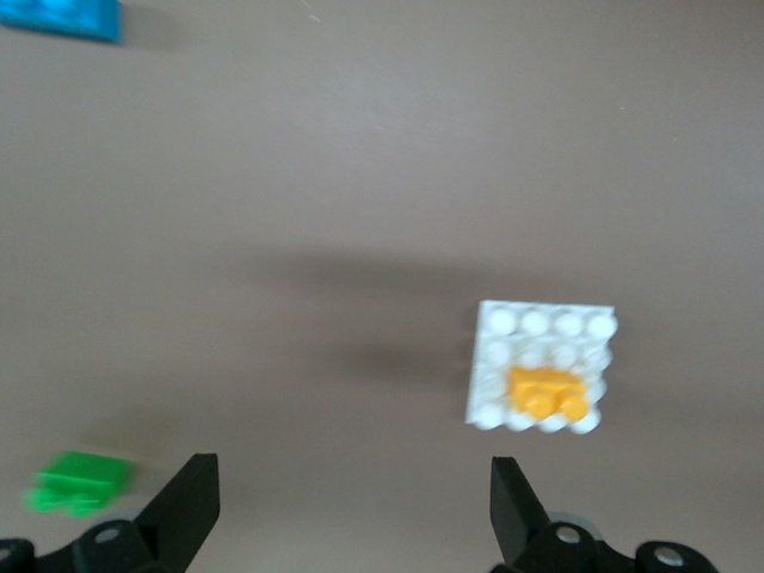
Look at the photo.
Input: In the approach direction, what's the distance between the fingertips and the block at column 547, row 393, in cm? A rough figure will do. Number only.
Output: 25
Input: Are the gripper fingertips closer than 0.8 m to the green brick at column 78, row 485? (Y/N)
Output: Y
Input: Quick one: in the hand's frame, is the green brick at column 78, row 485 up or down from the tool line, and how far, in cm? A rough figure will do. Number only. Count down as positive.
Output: +14
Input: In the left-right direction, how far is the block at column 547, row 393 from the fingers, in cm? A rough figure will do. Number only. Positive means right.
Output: +16
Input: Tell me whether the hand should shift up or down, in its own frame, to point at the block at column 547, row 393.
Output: down
